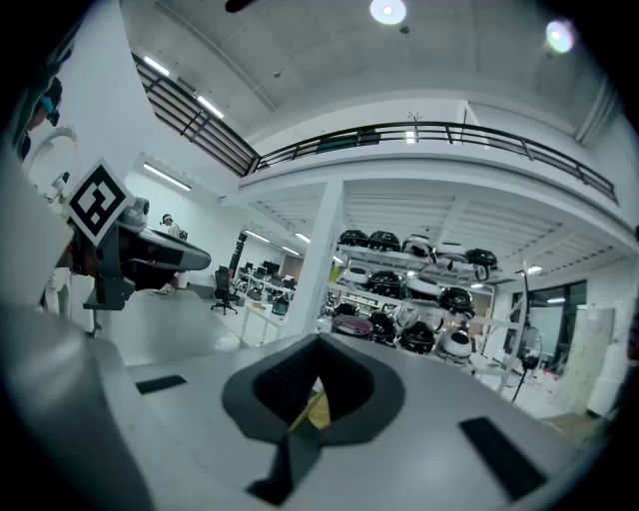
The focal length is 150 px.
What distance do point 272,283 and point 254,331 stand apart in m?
3.769

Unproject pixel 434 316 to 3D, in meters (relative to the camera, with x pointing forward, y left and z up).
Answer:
(0.991, -0.913, -0.475)

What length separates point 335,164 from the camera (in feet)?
5.777

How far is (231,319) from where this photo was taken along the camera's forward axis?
3023 millimetres

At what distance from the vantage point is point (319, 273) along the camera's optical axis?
59.88 inches

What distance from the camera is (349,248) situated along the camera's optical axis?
1.510 meters

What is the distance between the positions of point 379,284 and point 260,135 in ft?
17.956

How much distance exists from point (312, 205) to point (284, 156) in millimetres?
1252

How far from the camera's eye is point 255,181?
2614 millimetres

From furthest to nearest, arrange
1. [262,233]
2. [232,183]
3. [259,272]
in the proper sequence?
[259,272] > [262,233] > [232,183]

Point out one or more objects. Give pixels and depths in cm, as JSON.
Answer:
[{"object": "cooker", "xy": [351, 326], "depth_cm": 83.0}]

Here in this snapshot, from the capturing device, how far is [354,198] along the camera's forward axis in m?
2.352

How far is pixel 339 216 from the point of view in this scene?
1696 mm

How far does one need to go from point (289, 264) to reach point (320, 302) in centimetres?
494.6

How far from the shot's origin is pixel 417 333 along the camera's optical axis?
110.4cm

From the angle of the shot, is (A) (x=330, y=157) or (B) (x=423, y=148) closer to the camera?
(B) (x=423, y=148)

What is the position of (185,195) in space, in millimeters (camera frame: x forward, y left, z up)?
(2881, 3407, 1576)

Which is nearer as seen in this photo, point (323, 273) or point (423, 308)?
point (423, 308)
